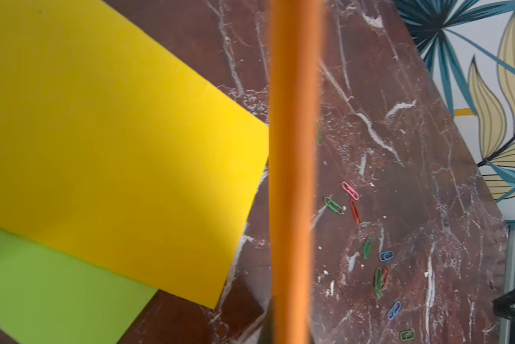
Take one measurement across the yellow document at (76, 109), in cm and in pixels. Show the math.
Real span: about 15.4 cm
Edge pixels: (28, 237), (115, 11)
Span in the image = sqrt((115 - 28)^2 + (237 - 11)^2) = 242 px
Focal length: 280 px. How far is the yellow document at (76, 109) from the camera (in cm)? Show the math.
Depth = focal length * real span / span in the image = 280 * 15.4 / 242 = 17.8 cm
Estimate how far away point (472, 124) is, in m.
0.621
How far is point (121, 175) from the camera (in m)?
0.184
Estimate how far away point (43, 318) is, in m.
0.144
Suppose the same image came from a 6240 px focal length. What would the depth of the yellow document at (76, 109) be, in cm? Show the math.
Depth = focal length * real span / span in the image = 6240 * 15.4 / 242 = 397.1 cm
